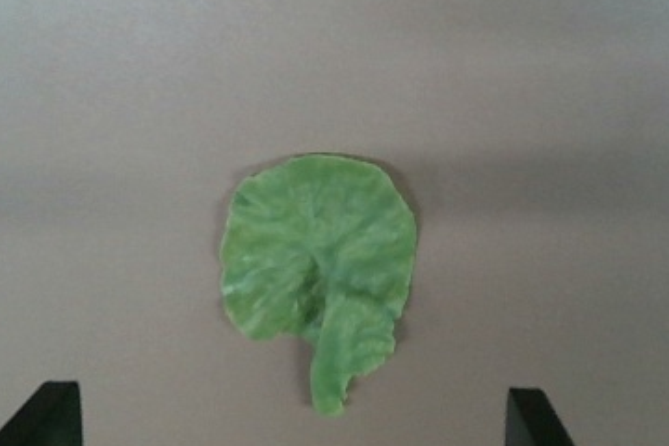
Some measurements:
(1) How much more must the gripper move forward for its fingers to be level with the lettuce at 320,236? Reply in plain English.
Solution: About 8.7 inches, forward only.
